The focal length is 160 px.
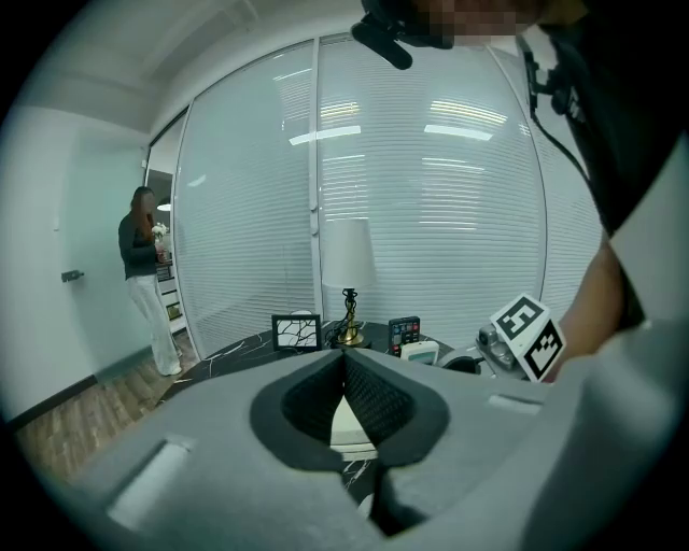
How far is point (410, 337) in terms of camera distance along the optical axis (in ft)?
0.753

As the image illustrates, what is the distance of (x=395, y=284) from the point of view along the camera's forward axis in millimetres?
615

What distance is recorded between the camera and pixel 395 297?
2.039ft

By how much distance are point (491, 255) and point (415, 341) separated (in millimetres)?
600

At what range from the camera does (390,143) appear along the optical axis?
0.529 m

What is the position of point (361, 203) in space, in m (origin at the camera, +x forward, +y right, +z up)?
(0.591, 0.069, 0.263)

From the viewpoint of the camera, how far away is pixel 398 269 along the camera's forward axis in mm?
604

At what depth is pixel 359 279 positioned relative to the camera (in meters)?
0.394

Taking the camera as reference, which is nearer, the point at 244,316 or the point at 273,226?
the point at 273,226

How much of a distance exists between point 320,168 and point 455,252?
25.01 inches

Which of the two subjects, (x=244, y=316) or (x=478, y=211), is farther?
(x=244, y=316)

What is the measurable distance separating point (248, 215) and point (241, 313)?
0.513 m

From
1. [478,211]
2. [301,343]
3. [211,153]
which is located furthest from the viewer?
[211,153]

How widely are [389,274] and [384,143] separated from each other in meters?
0.527

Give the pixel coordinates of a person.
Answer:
(145, 279)

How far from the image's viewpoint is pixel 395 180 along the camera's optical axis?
553 millimetres

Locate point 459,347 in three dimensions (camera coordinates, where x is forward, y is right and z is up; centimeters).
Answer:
(59.9, 51.9, -33.5)

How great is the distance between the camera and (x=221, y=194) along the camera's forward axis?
2.279 feet
